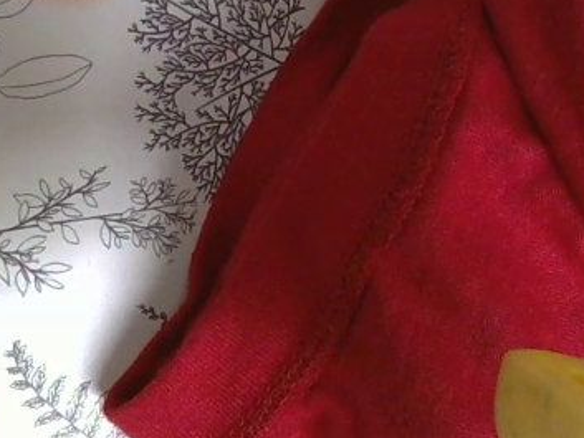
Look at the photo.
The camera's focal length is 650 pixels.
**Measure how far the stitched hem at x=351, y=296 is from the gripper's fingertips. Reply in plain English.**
The straight-line distance between the gripper tips and the stitched hem at x=351, y=296 is 3.7 cm.

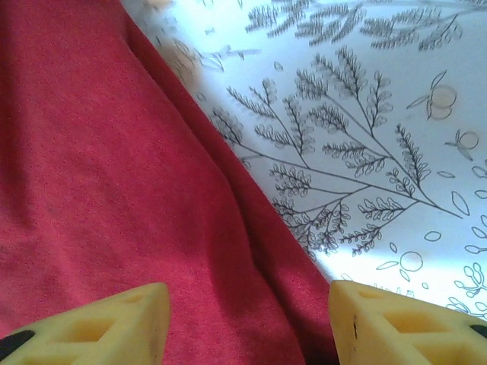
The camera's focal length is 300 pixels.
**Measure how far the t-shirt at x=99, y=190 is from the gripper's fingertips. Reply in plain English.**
The straight-line distance between the gripper tips and the t-shirt at x=99, y=190 is 8.6 cm.

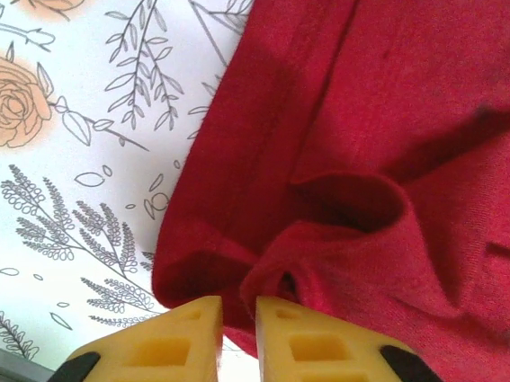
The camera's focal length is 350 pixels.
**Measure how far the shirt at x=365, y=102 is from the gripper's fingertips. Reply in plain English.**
The straight-line distance between the gripper tips and the shirt at x=365, y=102 is 8.6 cm.

